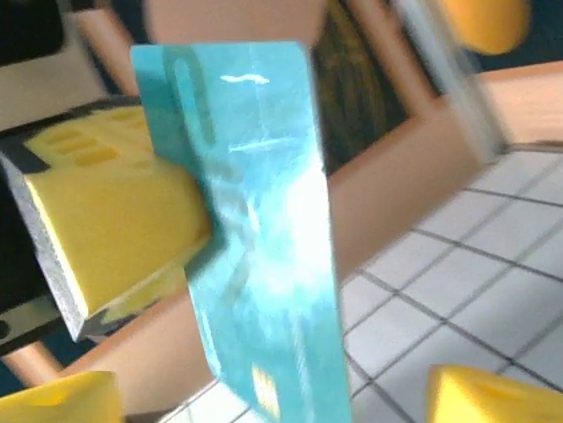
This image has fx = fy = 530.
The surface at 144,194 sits 10.6 centimetres from the camera.
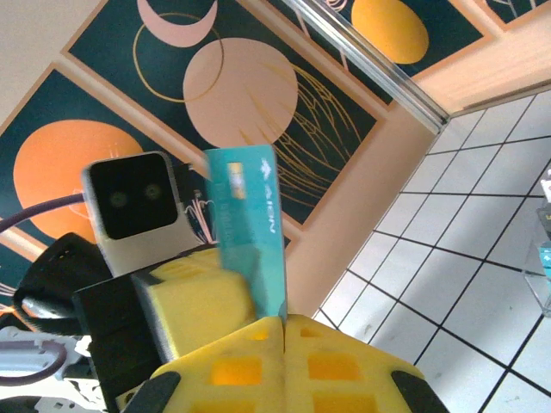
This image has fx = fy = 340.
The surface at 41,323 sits 22.3 centimetres from the camera.
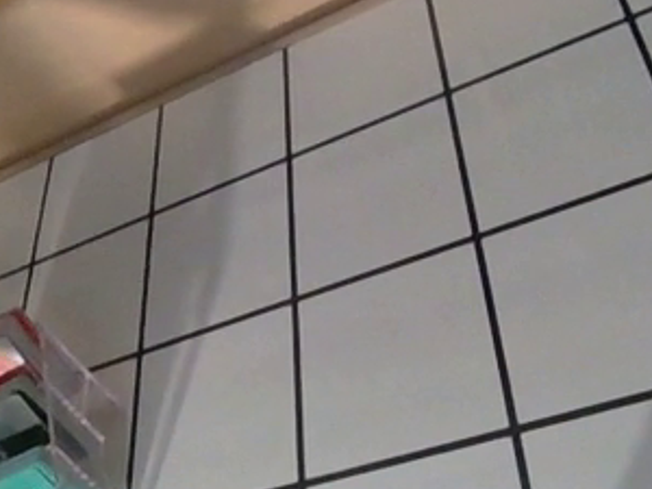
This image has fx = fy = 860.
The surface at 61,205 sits 59.4 centimetres from the camera.
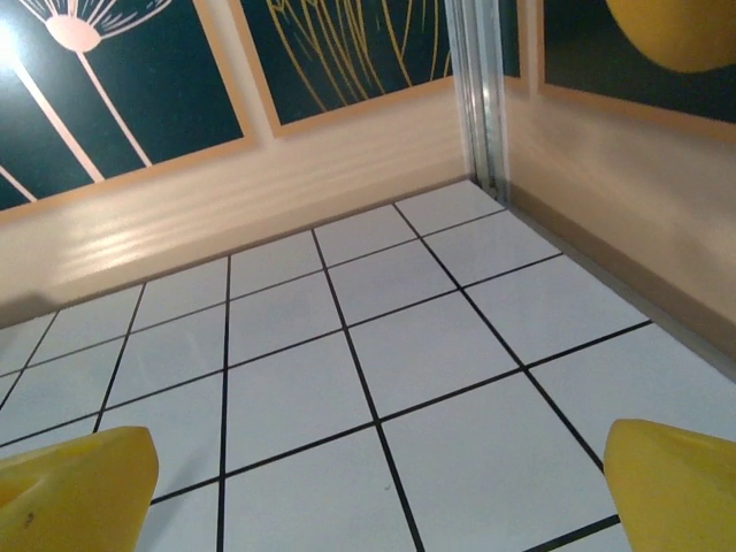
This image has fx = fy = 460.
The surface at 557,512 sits 21.5 centimetres from the camera.
